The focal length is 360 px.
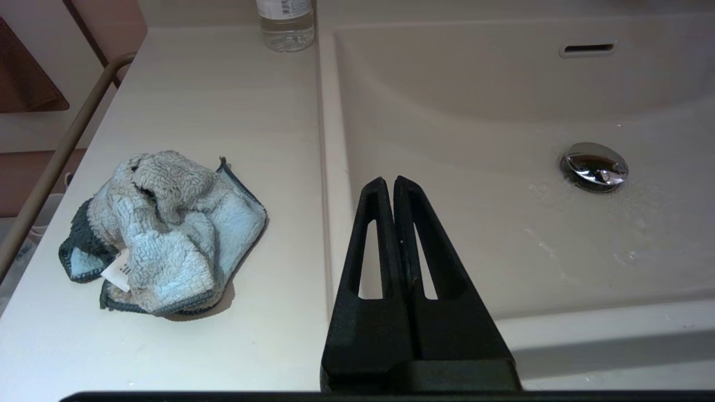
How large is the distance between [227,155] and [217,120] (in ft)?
0.183

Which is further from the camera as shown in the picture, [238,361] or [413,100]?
[413,100]

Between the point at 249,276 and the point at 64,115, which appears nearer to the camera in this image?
the point at 249,276

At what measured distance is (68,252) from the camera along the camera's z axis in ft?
0.846

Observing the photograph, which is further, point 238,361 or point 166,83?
point 166,83

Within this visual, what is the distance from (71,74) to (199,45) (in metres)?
0.232

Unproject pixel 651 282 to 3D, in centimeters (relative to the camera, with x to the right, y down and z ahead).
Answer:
(24.3, 6.3, 29.9)

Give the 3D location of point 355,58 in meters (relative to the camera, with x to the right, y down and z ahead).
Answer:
(-0.003, -0.166, 0.404)

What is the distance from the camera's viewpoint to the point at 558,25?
0.405 m

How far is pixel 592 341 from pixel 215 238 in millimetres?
245

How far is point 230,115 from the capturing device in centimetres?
38.2

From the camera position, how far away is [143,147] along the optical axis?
351mm

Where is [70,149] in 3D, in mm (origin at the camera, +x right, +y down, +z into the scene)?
(-318, -64, 397)

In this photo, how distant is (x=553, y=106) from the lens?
0.445 meters

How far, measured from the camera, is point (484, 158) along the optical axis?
405 millimetres

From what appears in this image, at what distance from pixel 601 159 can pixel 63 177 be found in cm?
58.0

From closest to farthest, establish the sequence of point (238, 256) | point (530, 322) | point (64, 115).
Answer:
1. point (530, 322)
2. point (238, 256)
3. point (64, 115)

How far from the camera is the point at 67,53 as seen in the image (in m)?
0.508

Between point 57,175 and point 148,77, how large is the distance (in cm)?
14.4

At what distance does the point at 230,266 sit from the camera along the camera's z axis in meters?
0.257

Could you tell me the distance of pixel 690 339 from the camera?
188 mm

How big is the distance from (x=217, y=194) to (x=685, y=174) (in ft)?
1.515

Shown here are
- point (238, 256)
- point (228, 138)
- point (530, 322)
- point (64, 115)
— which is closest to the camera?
point (530, 322)
